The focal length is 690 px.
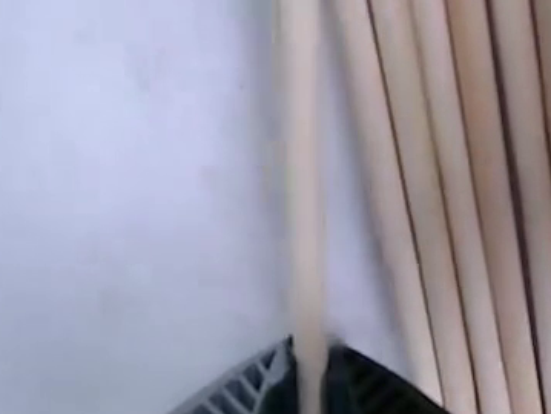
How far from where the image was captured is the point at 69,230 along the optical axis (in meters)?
0.136

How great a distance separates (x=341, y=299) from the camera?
13.0 centimetres

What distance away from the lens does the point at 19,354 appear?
14.5 centimetres

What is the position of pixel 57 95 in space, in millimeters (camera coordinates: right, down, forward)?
(-38, -20, 129)

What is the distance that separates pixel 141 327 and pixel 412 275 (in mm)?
54

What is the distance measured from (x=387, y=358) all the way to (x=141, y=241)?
5.2 cm

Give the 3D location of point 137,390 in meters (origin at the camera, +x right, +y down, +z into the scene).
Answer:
(-0.028, 0.037, 0.143)

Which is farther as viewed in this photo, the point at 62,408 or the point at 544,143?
the point at 62,408

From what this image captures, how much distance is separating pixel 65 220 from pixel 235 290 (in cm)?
3.4

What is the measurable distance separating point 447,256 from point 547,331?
2.4cm

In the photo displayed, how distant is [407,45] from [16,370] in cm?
10.1

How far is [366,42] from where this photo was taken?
0.380 feet

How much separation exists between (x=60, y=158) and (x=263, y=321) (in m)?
0.048

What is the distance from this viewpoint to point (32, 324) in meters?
0.143

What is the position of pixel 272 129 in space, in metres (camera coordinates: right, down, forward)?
(0.000, -0.014, 0.124)

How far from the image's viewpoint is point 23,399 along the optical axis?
0.483ft

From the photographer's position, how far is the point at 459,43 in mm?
115

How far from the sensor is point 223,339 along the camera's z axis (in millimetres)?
137

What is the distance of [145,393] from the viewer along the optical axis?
0.468 feet
